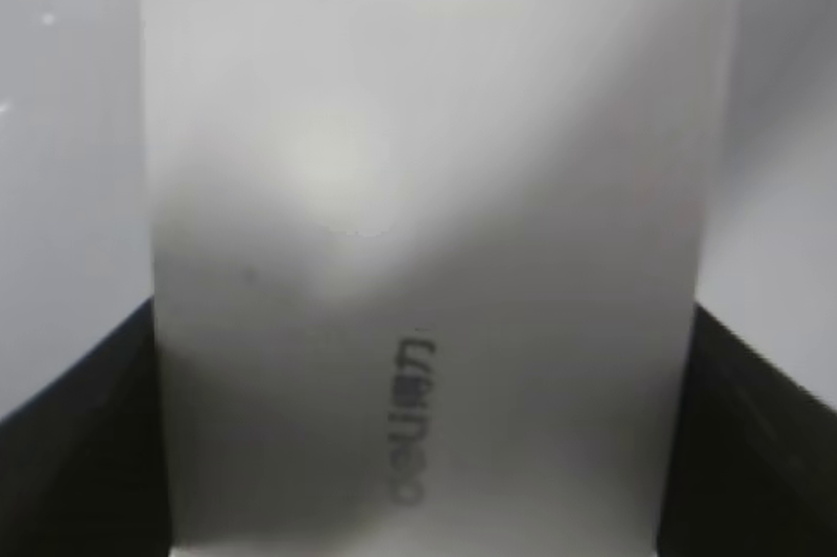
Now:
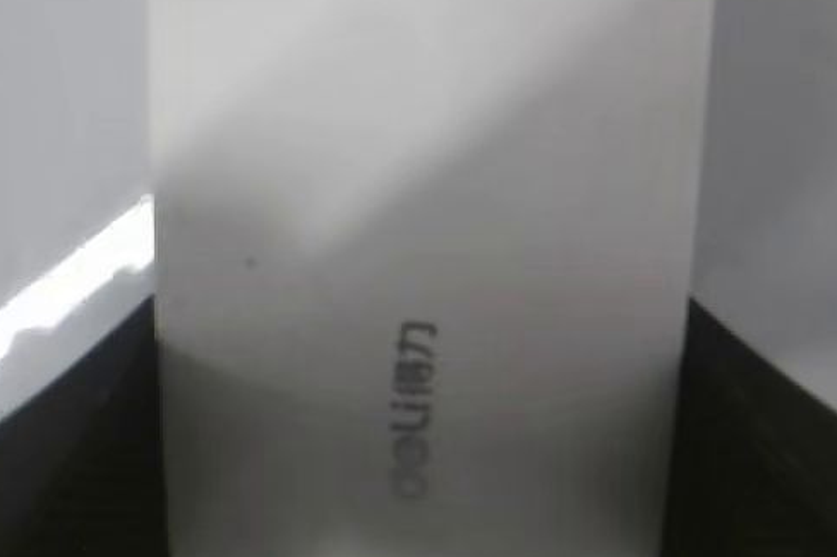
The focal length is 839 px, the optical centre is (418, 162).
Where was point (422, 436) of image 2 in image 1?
moved
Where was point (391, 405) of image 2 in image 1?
moved
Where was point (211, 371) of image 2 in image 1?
moved
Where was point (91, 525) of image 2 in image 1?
on the gripper
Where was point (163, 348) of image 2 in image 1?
on the gripper
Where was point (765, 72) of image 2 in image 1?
out of view
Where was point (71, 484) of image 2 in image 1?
on the gripper
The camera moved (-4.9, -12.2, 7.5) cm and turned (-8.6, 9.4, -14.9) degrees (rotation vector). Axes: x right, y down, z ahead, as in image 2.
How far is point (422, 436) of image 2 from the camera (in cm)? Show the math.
Match in image 1: it moved, so can't triangulate
Depth ≈ 9.6 cm
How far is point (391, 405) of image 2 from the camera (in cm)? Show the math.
Match in image 1: it moved, so can't triangulate
Depth ≈ 9.5 cm
